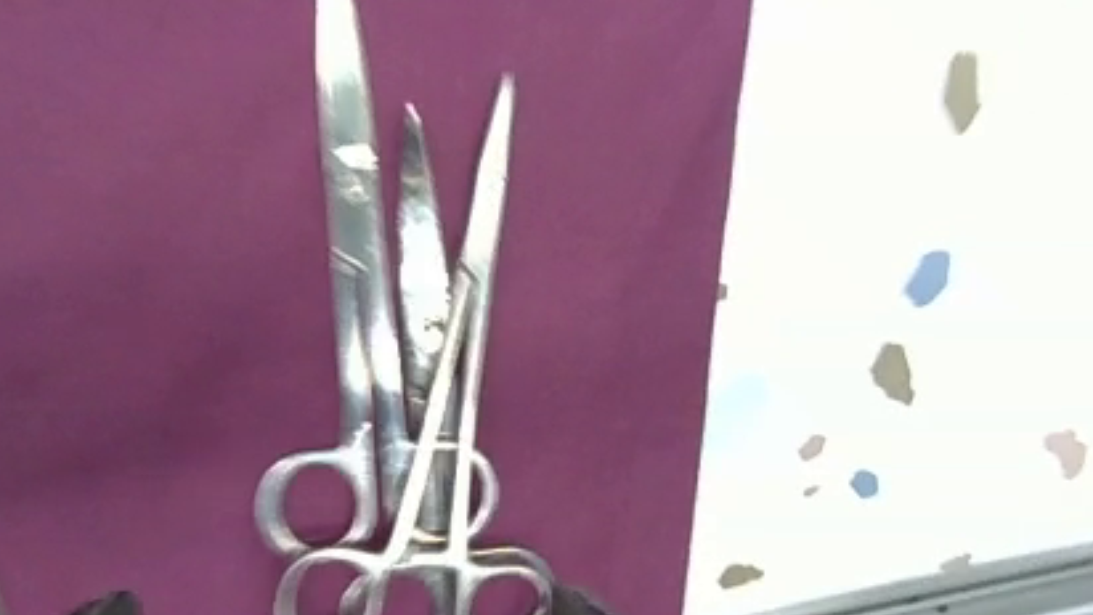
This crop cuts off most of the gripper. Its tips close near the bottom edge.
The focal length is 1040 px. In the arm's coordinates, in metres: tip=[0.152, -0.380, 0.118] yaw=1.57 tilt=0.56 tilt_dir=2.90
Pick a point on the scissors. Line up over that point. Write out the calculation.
Scissors: pixel (409, 515)
Spot straight below the gripper: (293, 412)
Error right in the picture ≈ 0.028 m
Error up in the picture ≈ -0.027 m
Picture right, in the arm's axes = (cos(yaw), sin(yaw)) = (cos(1.57), sin(1.57)) = (0.001, 1.000)
Picture up, in the arm's axes = (-sin(yaw), cos(yaw)) = (-1.000, 0.001)
Move = error right × picture right + error up × picture up = 0.028 × (0.001, 1.000) + (-0.027) × (-1.000, 0.001) = (0.027, 0.028) m
Goal = tip + move = (0.152, -0.380) + (0.027, 0.028) = (0.179, -0.352) m
Distance to move = √(0.027² + 0.028²) = 0.039 m
Lined up before the move (within 0.02 m)? 0.039 ≥ 0.02, so no
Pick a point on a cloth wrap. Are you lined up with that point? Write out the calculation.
Cloth wrap: pixel (67, 11)
Spot straight below the gripper: (293, 412)
Error right in the picture ≈ -0.046 m
Error up in the picture ≈ 0.089 m
Picture right, in the arm's axes = (cos(yaw), sin(yaw)) = (cos(1.57), sin(1.57)) = (0.001, 1.000)
Picture up, in the arm's axes = (-sin(yaw), cos(yaw)) = (-1.000, 0.001)
Move = error right × picture right + error up × picture up = -0.046 × (0.001, 1.000) + 0.089 × (-1.000, 0.001) = (-0.089, -0.046) m
Goal = tip + move = (0.152, -0.380) + (-0.089, -0.046) = (0.063, -0.426) m
Distance to move = √((-0.089)² + (-0.046)²) = 0.100 m
Lined up (within 0.02 m)? 0.100 ≥ 0.02, so no
